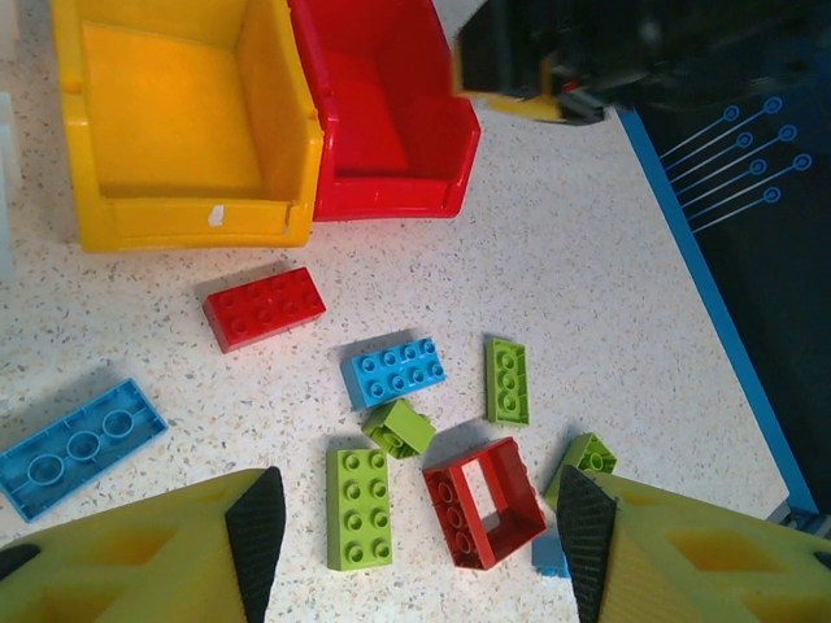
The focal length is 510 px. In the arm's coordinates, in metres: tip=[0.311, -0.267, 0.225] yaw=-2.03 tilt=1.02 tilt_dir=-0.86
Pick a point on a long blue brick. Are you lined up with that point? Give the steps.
Long blue brick: pixel (81, 445)
Where the gripper would land if it went straight down: (201, 520)
Offset right in the picture ≈ -0.061 m
Offset up in the picture ≈ 0.029 m
Picture right, in the arm's axes = (cos(yaw), sin(yaw)) = (cos(-2.03), sin(-2.03)) = (-0.443, -0.896)
Picture up, in the arm's axes = (-sin(yaw), cos(yaw)) = (0.896, -0.443)
Move = offset right * picture right + offset up * picture up = -0.061 * (-0.443, -0.896) + 0.029 * (0.896, -0.443) = (0.053, 0.042) m
Target = tip + move = (0.311, -0.267) + (0.053, 0.042) = (0.364, -0.225) m
Length of the move = sqrt(0.053^2 + 0.042^2) = 0.068 m
Lined up (within 0.02 m)? 0.068 >= 0.02, so no
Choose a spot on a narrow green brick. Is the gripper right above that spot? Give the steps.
Narrow green brick: pixel (508, 380)
Where the gripper would land if it went straight down: (201, 520)
Offset right in the picture ≈ 0.202 m
Offset up in the picture ≈ 0.106 m
Picture right, in the arm's axes = (cos(yaw), sin(yaw)) = (cos(-2.03), sin(-2.03)) = (-0.443, -0.896)
Picture up, in the arm's axes = (-sin(yaw), cos(yaw)) = (0.896, -0.443)
Move = offset right * picture right + offset up * picture up = 0.202 * (-0.443, -0.896) + 0.106 * (0.896, -0.443) = (0.005, -0.228) m
Target = tip + move = (0.311, -0.267) + (0.005, -0.228) = (0.316, -0.495) m
Length of the move = sqrt(0.005^2 + (-0.228)^2) = 0.228 m
Lined up (within 0.02 m)? 0.228 >= 0.02, so no
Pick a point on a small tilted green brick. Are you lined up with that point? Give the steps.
Small tilted green brick: pixel (399, 427)
Where the gripper would land if it went straight down: (201, 520)
Offset right in the picture ≈ 0.096 m
Offset up in the picture ≈ 0.054 m
Picture right, in the arm's axes = (cos(yaw), sin(yaw)) = (cos(-2.03), sin(-2.03)) = (-0.443, -0.896)
Picture up, in the arm's axes = (-sin(yaw), cos(yaw)) = (0.896, -0.443)
Move = offset right * picture right + offset up * picture up = 0.096 * (-0.443, -0.896) + 0.054 * (0.896, -0.443) = (0.006, -0.110) m
Target = tip + move = (0.311, -0.267) + (0.006, -0.110) = (0.317, -0.377) m
Length of the move = sqrt(0.006^2 + (-0.110)^2) = 0.110 m
Lined up (within 0.02 m)? 0.110 >= 0.02, so no
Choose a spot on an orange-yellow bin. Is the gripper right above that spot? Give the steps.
Orange-yellow bin: pixel (196, 221)
Where the gripper would land if it went straight down: (201, 520)
Offset right in the picture ≈ -0.036 m
Offset up in the picture ≈ 0.147 m
Picture right, in the arm's axes = (cos(yaw), sin(yaw)) = (cos(-2.03), sin(-2.03)) = (-0.443, -0.896)
Picture up, in the arm's axes = (-sin(yaw), cos(yaw)) = (0.896, -0.443)
Move = offset right * picture right + offset up * picture up = -0.036 * (-0.443, -0.896) + 0.147 * (0.896, -0.443) = (0.148, -0.033) m
Target = tip + move = (0.311, -0.267) + (0.148, -0.033) = (0.459, -0.300) m
Length of the move = sqrt(0.148^2 + (-0.033)^2) = 0.152 m
Lined up (within 0.02 m)? 0.152 >= 0.02, so no
